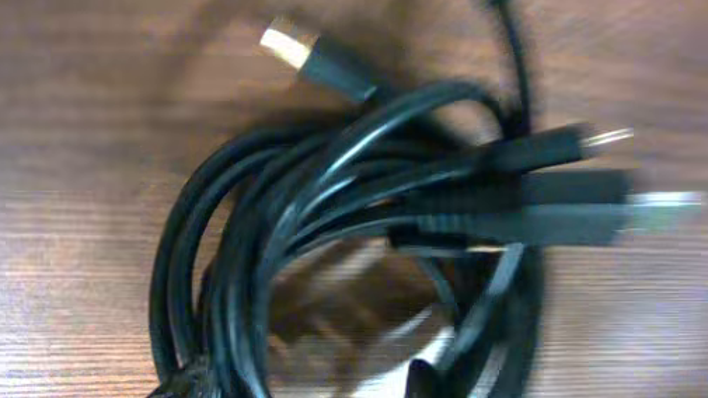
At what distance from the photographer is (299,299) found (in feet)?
0.474

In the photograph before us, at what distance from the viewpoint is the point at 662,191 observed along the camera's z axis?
0.170 metres

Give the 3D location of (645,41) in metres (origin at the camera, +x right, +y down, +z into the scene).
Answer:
(0.097, -0.052, 0.160)

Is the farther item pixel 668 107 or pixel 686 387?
pixel 686 387

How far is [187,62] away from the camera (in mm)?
127

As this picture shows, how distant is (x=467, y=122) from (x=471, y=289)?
5.3cm

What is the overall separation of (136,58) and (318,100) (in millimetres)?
52

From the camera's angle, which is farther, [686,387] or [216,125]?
[686,387]

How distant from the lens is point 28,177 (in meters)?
0.120

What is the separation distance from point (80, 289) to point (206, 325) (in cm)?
4.6

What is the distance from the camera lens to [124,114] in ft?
0.408

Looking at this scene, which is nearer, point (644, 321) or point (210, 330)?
point (210, 330)

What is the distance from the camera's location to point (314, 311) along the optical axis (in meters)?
0.146

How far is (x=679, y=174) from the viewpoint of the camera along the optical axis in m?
0.172

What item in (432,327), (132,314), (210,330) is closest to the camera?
(210,330)

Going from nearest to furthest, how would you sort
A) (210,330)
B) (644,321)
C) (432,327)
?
(210,330) → (432,327) → (644,321)

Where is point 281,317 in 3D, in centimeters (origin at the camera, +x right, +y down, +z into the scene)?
(-2.4, 3.8, 14.4)

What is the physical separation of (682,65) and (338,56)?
0.121m

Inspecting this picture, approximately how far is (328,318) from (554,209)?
0.259 feet

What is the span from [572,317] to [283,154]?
0.123m

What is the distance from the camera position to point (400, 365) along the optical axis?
15.7cm

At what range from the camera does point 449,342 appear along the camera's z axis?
0.143 metres

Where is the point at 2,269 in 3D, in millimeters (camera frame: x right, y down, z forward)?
(-101, 20, 122)
